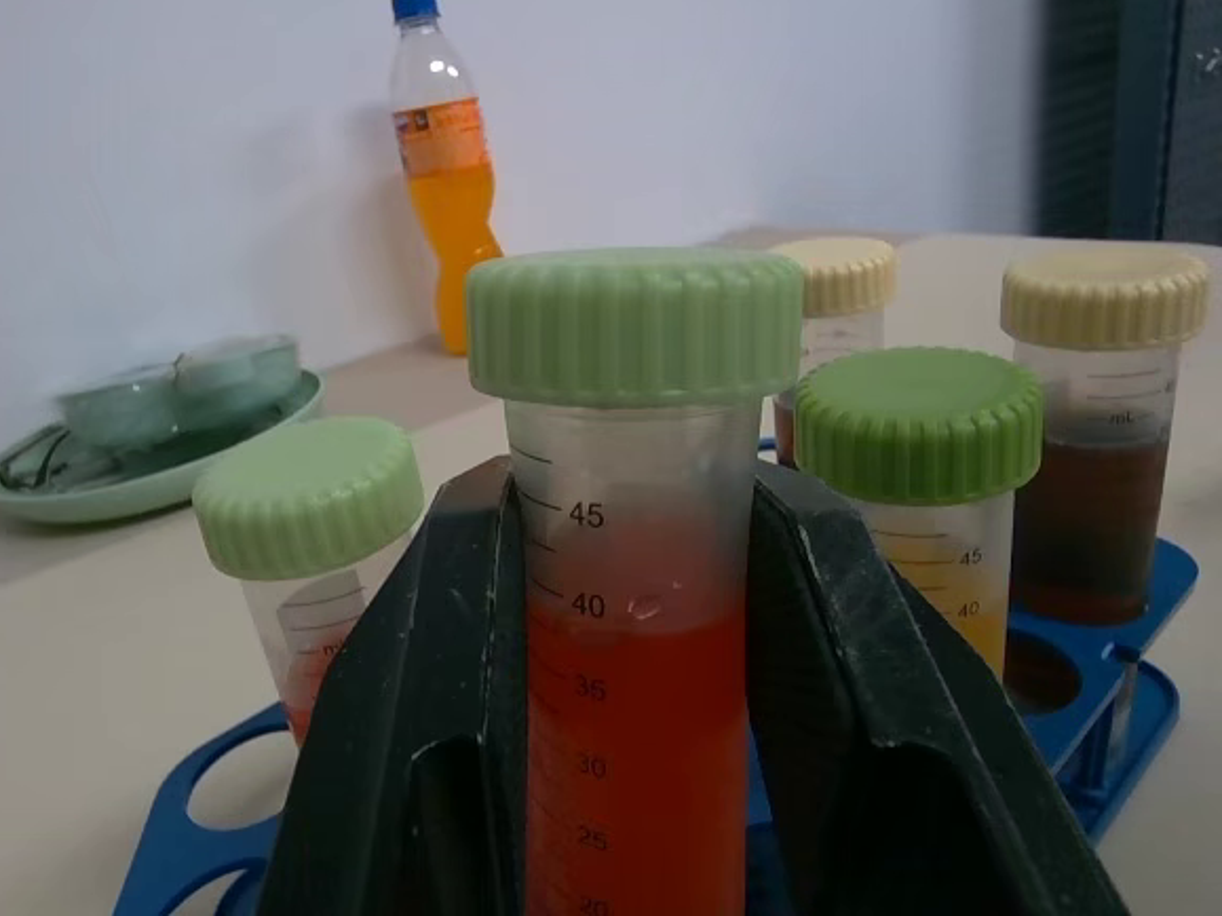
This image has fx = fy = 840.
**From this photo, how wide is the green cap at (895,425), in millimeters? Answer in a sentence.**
The true width of the green cap at (895,425) is 36 millimeters.

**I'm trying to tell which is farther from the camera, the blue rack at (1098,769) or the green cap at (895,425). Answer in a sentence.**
From the camera's viewpoint, the farther of the blue rack at (1098,769) and the green cap at (895,425) is the blue rack.

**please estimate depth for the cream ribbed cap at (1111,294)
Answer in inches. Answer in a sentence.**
Measured from the camera, the cream ribbed cap at (1111,294) is 6.3 inches away.

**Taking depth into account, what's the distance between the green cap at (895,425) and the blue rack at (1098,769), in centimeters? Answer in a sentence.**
The straight-line distance between the green cap at (895,425) and the blue rack at (1098,769) is 12.0 centimeters.

